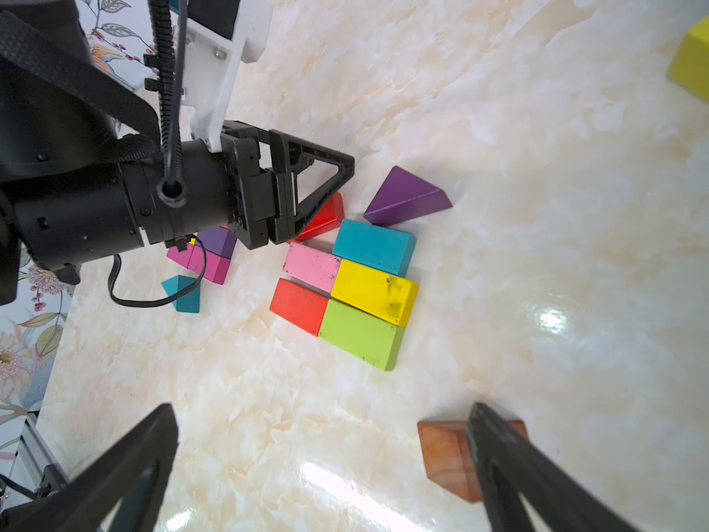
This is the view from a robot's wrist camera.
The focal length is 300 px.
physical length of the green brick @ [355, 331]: 6.2 cm.
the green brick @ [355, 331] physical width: 3.0 cm.
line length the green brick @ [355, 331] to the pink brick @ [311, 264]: 6.8 cm.
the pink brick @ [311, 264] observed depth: 25.8 cm.
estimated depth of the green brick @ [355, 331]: 22.0 cm.
